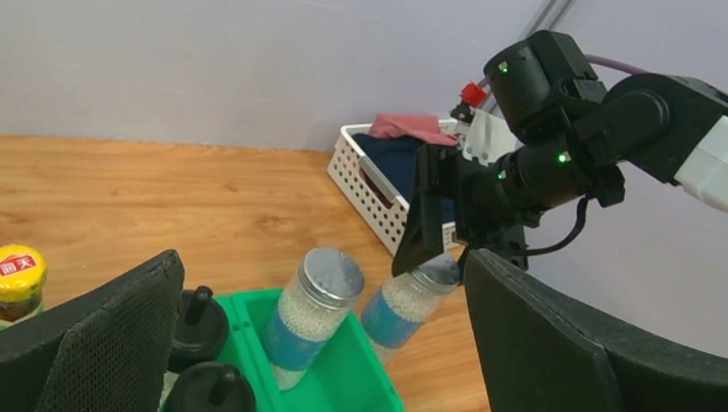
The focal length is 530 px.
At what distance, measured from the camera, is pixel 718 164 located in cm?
33.0

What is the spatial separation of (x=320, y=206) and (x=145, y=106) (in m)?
0.269

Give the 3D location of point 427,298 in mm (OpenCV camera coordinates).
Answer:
(60, 88, 519)

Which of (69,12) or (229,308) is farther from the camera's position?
(69,12)

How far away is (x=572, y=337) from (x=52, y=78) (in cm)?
63.4

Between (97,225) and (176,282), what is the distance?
0.489m

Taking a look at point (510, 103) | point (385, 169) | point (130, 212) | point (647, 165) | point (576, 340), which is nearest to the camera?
point (576, 340)

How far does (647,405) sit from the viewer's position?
0.240 ft

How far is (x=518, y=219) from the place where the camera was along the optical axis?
44.0 cm

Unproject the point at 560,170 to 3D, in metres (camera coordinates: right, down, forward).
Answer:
(0.142, -0.026, 0.396)

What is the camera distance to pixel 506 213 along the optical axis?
43.9 cm

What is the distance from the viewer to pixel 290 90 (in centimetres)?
73.7

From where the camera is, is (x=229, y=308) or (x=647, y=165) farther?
(x=229, y=308)

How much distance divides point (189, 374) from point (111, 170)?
0.355m

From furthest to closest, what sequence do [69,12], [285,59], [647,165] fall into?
[285,59], [69,12], [647,165]

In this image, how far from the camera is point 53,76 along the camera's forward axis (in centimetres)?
56.7

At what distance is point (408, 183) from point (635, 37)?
375 mm

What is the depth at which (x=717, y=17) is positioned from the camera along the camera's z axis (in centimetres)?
67.9

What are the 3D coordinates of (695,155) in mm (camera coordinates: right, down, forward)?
(203, -31, 336)

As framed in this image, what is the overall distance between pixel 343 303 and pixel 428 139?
1.545ft

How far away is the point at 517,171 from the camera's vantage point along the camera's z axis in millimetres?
424

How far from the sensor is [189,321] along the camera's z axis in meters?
0.393

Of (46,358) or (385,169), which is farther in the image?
(385,169)
